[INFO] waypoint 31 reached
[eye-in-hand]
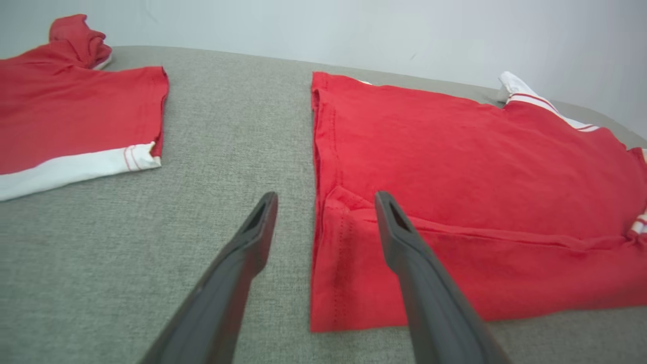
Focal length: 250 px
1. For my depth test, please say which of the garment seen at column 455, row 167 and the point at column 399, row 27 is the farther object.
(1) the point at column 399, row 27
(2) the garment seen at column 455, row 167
(1)
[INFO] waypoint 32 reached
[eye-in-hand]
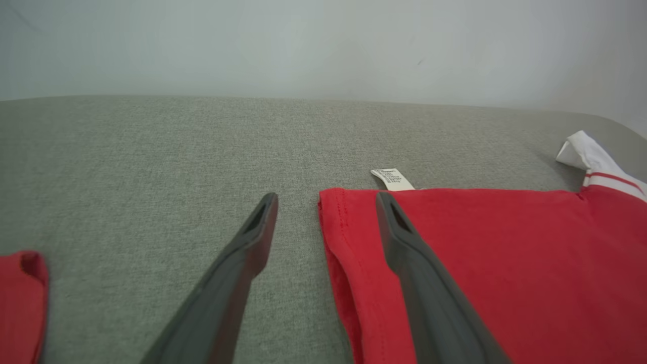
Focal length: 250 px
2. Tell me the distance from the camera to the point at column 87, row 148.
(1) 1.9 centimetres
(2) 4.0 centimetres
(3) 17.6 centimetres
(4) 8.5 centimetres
(3)
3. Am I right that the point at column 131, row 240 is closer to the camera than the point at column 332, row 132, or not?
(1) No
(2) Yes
(2)
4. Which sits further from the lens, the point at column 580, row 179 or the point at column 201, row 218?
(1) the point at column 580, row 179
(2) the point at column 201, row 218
(1)
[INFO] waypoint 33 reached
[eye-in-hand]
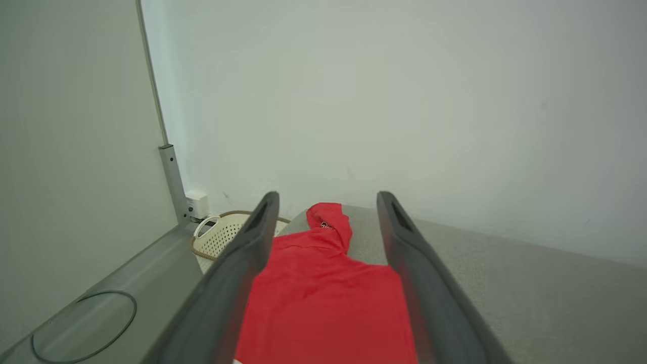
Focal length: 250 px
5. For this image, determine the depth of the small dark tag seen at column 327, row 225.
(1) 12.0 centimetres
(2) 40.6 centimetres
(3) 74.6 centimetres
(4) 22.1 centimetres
(2)
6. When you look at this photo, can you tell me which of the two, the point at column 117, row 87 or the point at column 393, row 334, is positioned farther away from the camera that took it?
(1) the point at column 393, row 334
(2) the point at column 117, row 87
(2)
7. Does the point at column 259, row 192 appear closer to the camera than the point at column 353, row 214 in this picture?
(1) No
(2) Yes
(1)
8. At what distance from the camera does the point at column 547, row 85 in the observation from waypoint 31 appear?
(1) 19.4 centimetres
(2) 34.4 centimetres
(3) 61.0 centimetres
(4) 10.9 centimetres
(3)
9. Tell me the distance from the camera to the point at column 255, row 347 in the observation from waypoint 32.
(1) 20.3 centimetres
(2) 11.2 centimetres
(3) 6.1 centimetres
(2)
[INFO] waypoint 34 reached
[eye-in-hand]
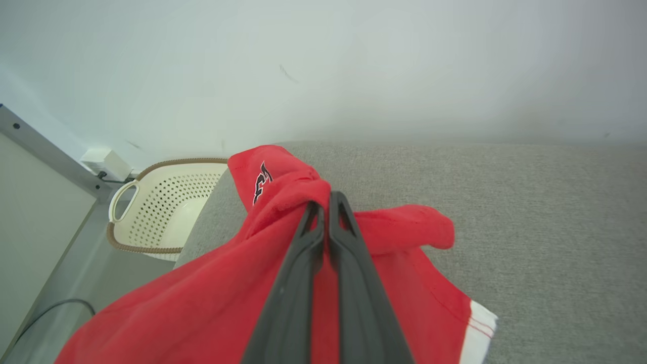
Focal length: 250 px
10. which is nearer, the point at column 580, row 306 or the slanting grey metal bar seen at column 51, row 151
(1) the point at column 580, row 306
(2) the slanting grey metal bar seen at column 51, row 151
(1)
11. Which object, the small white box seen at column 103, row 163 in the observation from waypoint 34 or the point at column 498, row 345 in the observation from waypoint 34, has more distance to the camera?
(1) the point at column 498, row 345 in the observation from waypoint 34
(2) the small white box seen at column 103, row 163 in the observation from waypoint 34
(2)
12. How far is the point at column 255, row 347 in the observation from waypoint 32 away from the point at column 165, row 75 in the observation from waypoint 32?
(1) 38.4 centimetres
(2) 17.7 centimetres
(1)
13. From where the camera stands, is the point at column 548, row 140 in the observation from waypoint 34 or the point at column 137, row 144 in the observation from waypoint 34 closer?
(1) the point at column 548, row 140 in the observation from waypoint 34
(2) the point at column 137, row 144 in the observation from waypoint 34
(1)
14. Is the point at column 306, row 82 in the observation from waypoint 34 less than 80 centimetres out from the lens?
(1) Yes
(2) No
(1)
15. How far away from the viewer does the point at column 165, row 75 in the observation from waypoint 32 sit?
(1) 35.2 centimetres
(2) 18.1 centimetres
(1)
